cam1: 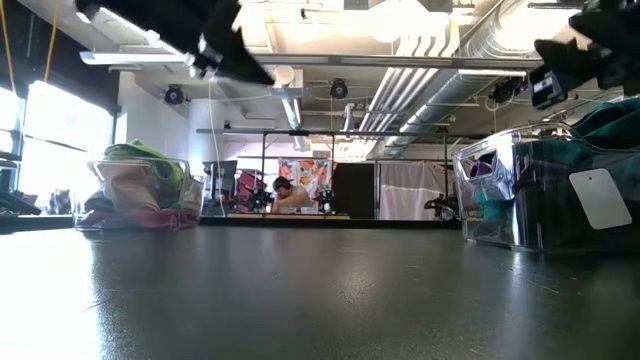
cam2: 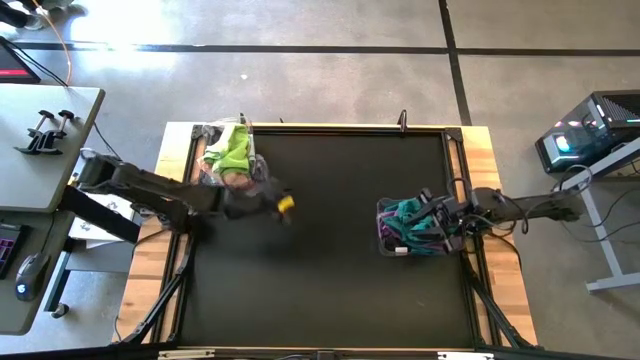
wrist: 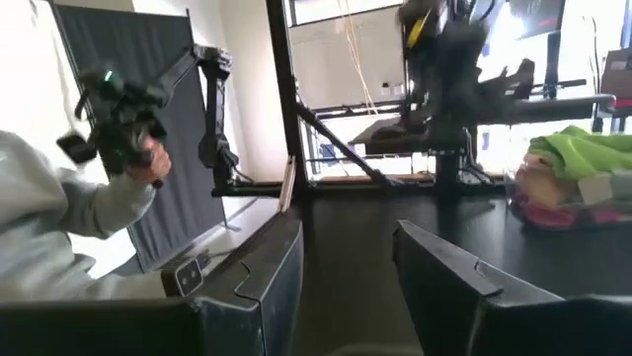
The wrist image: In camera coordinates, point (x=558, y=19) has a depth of 1175 mm.
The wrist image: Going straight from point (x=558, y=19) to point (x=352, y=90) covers 2491 mm.
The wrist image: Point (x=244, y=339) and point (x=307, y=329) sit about 345 mm from each other.
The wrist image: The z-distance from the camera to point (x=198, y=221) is 2834 mm.
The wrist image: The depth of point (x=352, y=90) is 3574 mm.
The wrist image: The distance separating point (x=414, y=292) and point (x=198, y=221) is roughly 2986 mm.
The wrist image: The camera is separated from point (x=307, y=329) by 363 mm.
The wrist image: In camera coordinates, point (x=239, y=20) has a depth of 3409 mm.
